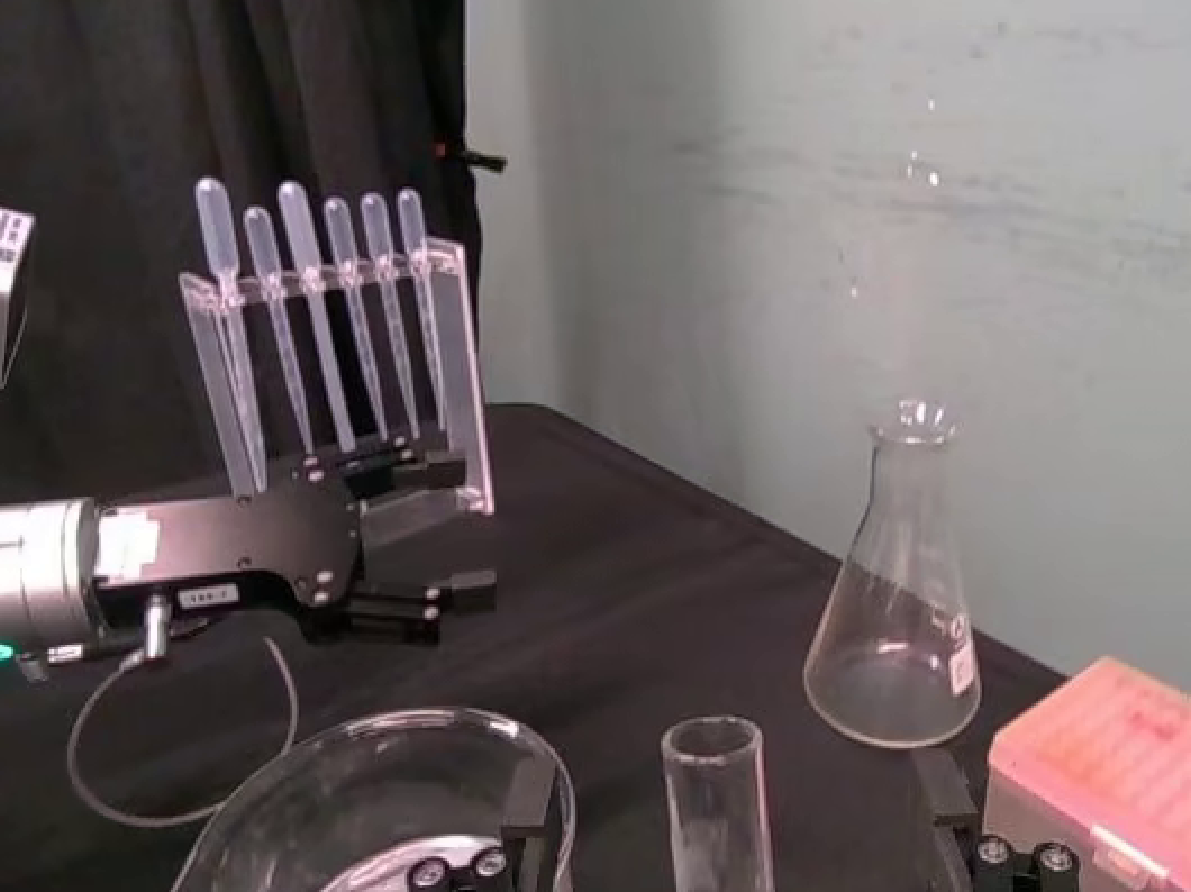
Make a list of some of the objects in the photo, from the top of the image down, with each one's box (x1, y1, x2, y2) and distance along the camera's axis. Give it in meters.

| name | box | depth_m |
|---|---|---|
| plastic transfer pipette | [196, 178, 267, 492] | 0.462 |
| plastic transfer pipette | [279, 182, 355, 454] | 0.498 |
| plastic transfer pipette | [398, 189, 447, 427] | 0.552 |
| plastic transfer pipette | [362, 193, 420, 436] | 0.545 |
| plastic transfer pipette | [324, 198, 389, 440] | 0.524 |
| plastic transfer pipette | [243, 207, 315, 454] | 0.491 |
| glass Erlenmeyer flask | [804, 400, 982, 748] | 0.401 |

